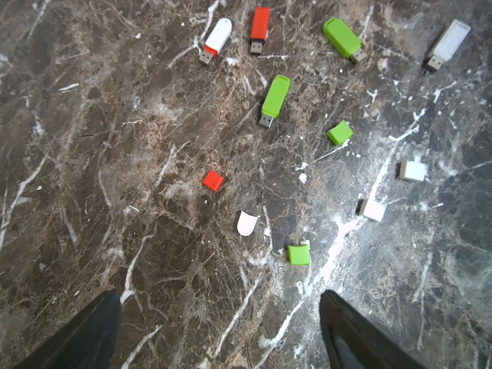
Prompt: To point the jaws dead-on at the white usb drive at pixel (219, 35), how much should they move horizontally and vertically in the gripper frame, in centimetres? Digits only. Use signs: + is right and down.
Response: 0.2, -12.4

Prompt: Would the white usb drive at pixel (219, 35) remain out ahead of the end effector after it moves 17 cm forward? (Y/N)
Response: Y

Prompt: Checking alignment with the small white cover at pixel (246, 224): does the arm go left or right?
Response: right

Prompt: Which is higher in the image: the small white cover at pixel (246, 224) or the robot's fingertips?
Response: the small white cover at pixel (246, 224)

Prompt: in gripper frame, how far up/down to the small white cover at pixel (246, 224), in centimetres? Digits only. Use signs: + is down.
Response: 4.1

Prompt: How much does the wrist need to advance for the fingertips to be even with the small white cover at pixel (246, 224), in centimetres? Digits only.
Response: 10.8

